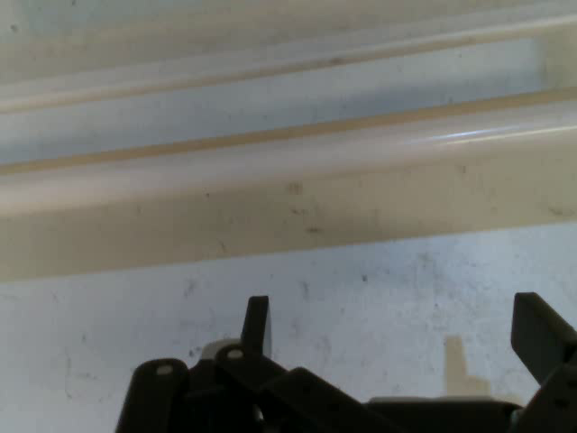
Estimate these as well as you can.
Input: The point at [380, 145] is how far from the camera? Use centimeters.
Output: 20.8 cm
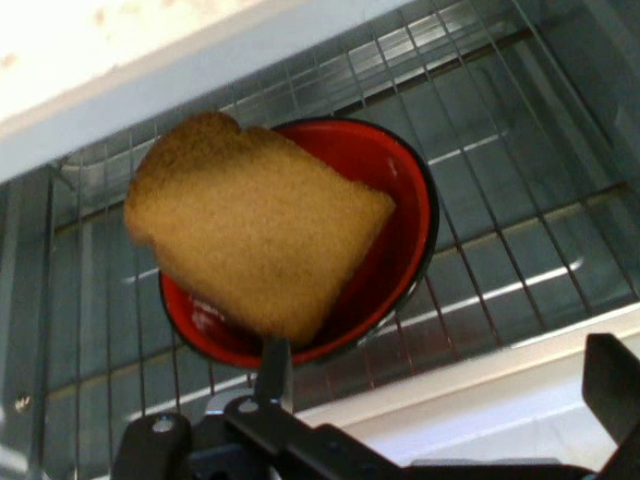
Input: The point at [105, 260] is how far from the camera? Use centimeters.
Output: 52.2 cm
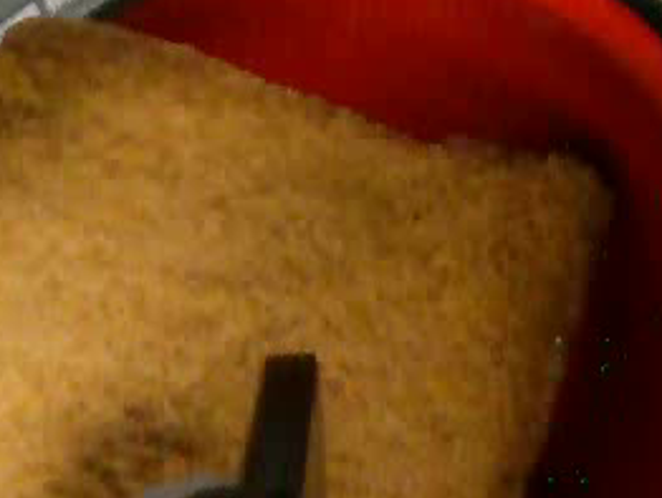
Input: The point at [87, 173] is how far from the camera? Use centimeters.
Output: 23.5 cm
